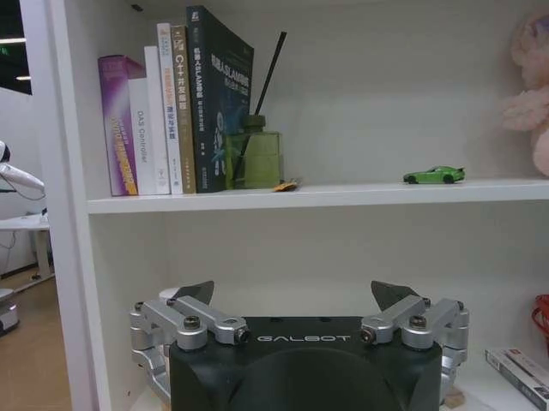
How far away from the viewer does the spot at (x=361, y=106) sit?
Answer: 62.8 centimeters
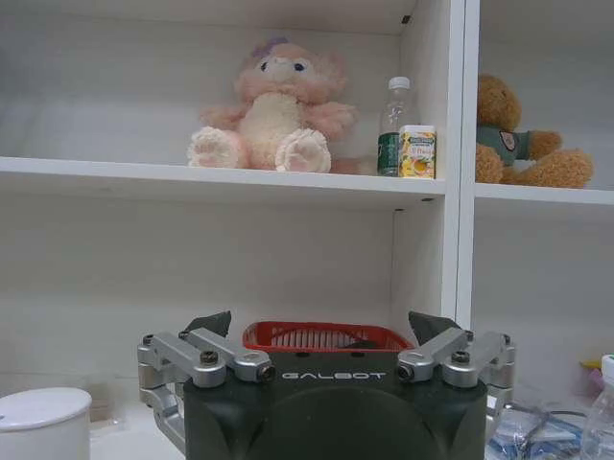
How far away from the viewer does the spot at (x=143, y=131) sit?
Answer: 69.5 centimeters
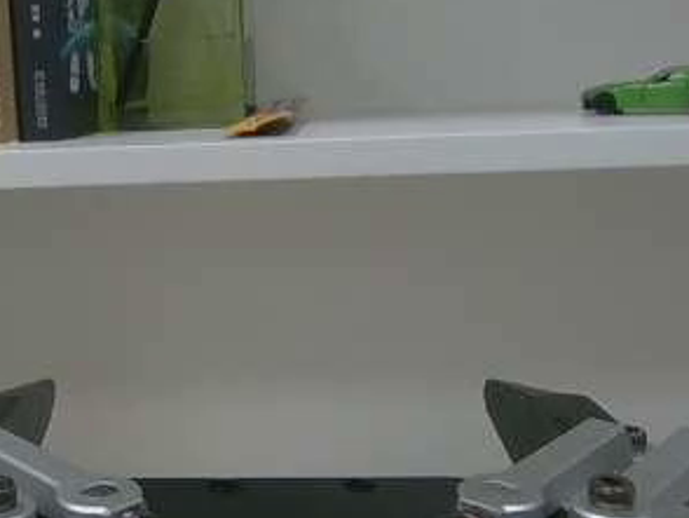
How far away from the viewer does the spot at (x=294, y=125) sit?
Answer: 52.3 centimeters
